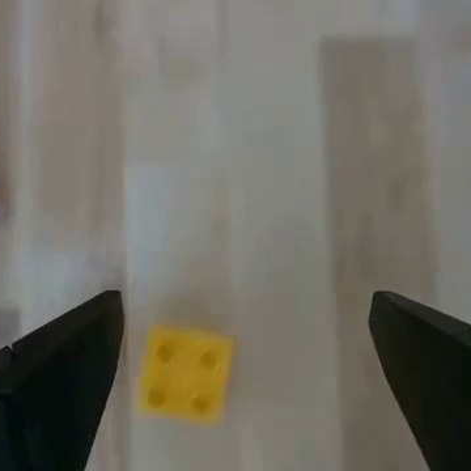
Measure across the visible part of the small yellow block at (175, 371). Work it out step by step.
Actual size ≈ 3.2 cm
Edge pixels: (143, 366), (228, 380)
Apparent size = sqrt((228 - 143)^2 + (380 - 366)^2) = 86 px
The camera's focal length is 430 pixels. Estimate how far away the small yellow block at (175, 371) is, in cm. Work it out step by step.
Distance = focal length * actual size / apparent size = 430 * 3.2 / 86 = 16.0 cm
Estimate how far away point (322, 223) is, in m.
0.184
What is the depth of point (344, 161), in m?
0.186
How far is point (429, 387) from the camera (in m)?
0.082
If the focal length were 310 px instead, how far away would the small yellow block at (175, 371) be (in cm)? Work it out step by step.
Distance = focal length * actual size / apparent size = 310 * 3.2 / 86 = 11.5 cm
